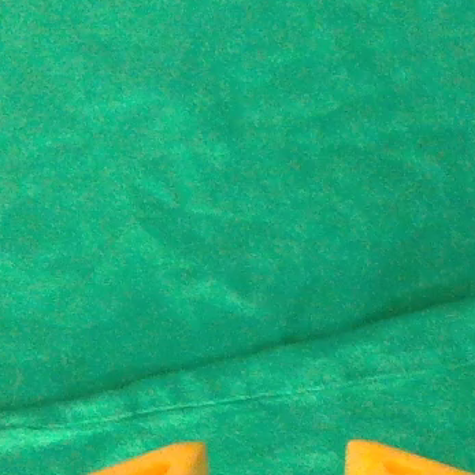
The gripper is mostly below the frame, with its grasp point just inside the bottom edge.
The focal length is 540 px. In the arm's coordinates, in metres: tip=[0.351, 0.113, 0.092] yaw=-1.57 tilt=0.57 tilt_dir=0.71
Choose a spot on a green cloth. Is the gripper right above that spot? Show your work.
Green cloth: pixel (270, 201)
Where the gripper would land: (369, 375)
Offset right in the image ≈ -0.032 m
Offset up in the image ≈ 0.053 m
Image right, in the arm's axes = (cos(yaw), sin(yaw)) = (cos(-1.57), sin(-1.57)) = (0.001, -1.000)
Image up, in the arm's axes = (-sin(yaw), cos(yaw)) = (1.000, 0.001)
Move = offset right * image right + offset up * image up = -0.032 * (0.001, -1.000) + 0.053 * (1.000, 0.001) = (0.053, 0.032) m
Target = tip + move = (0.351, 0.113) + (0.053, 0.032) = (0.404, 0.145) m
Distance to move = sqrt(0.053^2 + 0.032^2) = 0.062 m
Lined up (within 0.02 m)? 0.062 >= 0.02, so no
